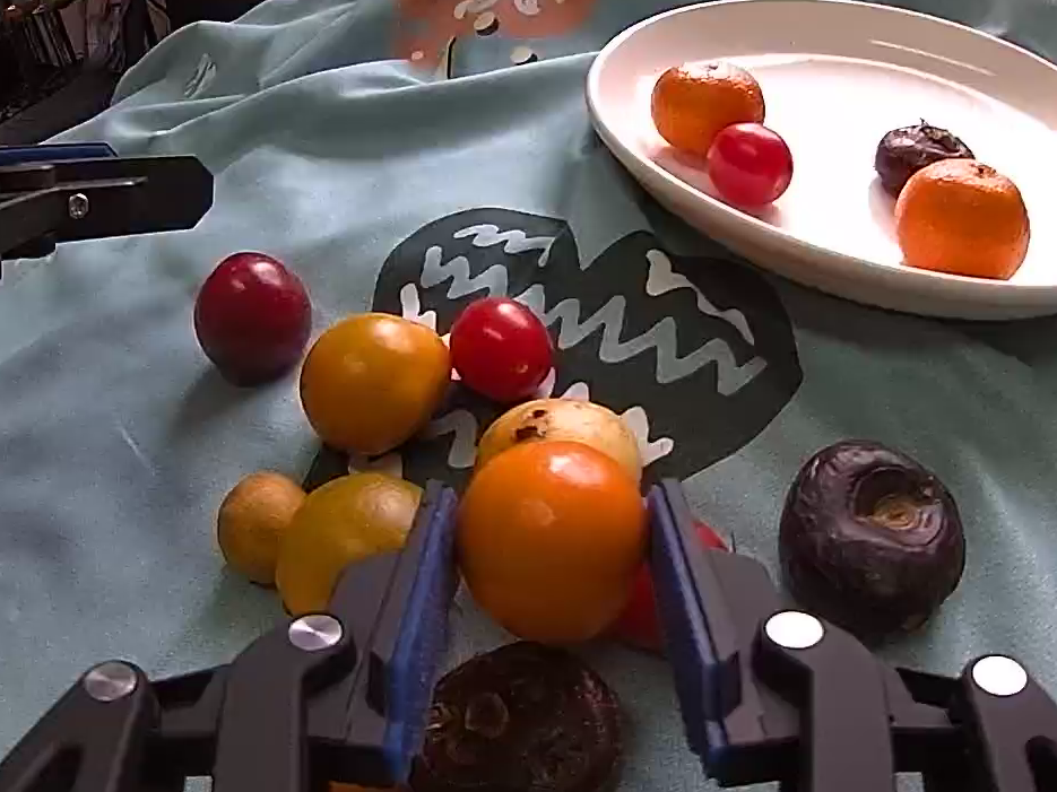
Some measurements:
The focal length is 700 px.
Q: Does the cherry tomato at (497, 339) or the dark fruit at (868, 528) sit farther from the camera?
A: The cherry tomato.
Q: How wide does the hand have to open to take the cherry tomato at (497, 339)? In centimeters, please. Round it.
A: 3 cm.
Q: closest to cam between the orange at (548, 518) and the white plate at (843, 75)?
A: The orange.
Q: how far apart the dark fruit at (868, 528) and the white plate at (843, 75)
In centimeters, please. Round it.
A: 27 cm.
